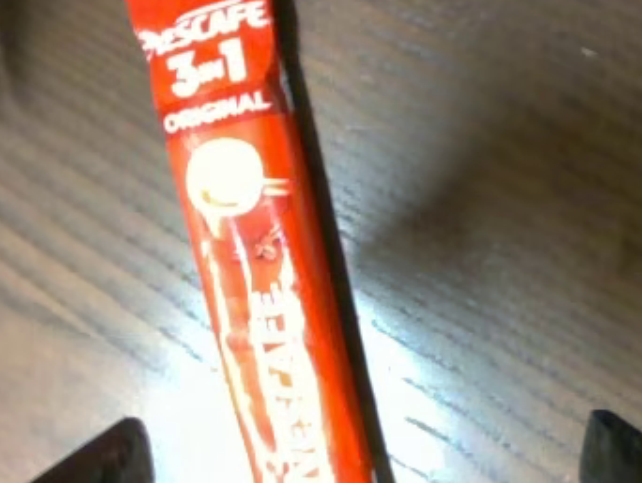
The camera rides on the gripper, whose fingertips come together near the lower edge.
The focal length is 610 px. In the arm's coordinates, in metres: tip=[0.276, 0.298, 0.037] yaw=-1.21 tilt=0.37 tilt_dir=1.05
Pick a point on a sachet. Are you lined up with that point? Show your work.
Sachet: at (258, 269)
Going straight down, the gripper lands at: (404, 371)
Error right in the picture ≈ -0.030 m
Error up in the picture ≈ 0.024 m
Picture right, in the arm's axes = (cos(yaw), sin(yaw)) = (cos(-1.21), sin(-1.21)) = (0.353, -0.936)
Picture up, in the arm's axes = (-sin(yaw), cos(yaw)) = (0.936, 0.353)
Move = error right × picture right + error up × picture up = -0.030 × (0.353, -0.936) + 0.024 × (0.936, 0.353) = (0.012, 0.037) m
Goal = tip + move = (0.276, 0.298) + (0.012, 0.037) = (0.288, 0.335) m
Length of the move = √(0.012² + 0.037²) = 0.039 m
Lined up (within 0.02 m)? 0.039 ≥ 0.02, so no
